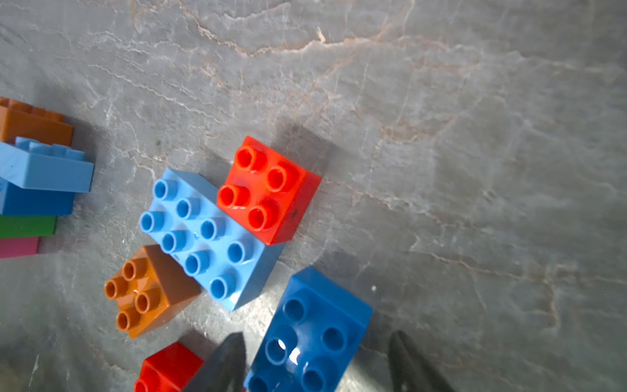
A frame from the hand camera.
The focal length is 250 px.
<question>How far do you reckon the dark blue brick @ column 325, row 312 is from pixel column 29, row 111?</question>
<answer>223 mm</answer>
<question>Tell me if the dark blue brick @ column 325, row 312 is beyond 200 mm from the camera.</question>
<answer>no</answer>
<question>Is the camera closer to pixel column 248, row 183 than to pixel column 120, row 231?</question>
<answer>yes</answer>
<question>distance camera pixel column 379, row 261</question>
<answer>100 mm</answer>
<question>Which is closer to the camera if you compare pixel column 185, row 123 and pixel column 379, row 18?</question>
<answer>pixel column 379, row 18</answer>
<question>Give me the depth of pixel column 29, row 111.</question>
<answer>163 mm</answer>
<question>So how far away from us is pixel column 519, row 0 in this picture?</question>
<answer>89 mm</answer>
